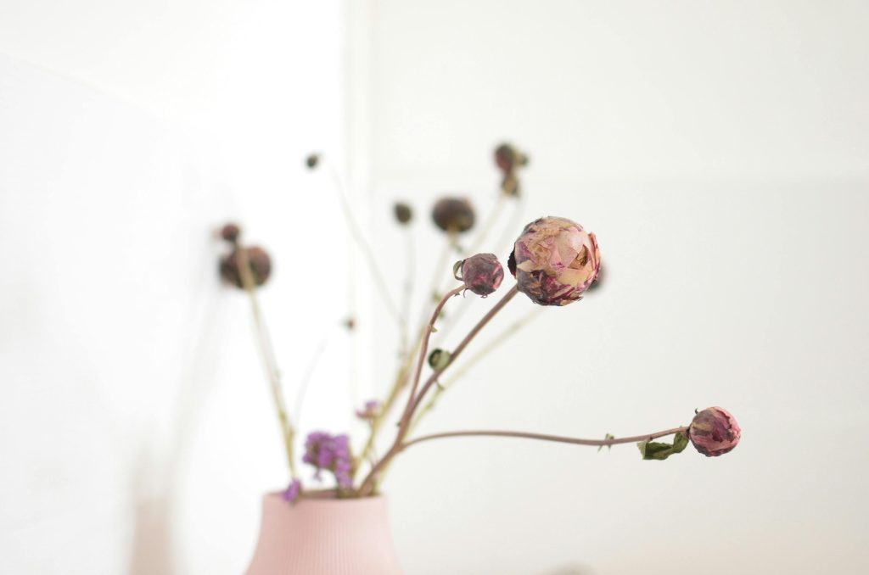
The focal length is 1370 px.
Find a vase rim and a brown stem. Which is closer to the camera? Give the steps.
Vase rim: pixel (323, 497), depth ≈ 69.5 cm
Brown stem: pixel (546, 438), depth ≈ 55.7 cm
Compare the depths: 55.7 < 69.5
Answer: brown stem
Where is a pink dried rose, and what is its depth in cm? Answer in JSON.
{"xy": [554, 260], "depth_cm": 48.5}
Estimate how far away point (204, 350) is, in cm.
73.9
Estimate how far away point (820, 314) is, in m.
0.931
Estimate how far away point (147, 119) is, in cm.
68.1
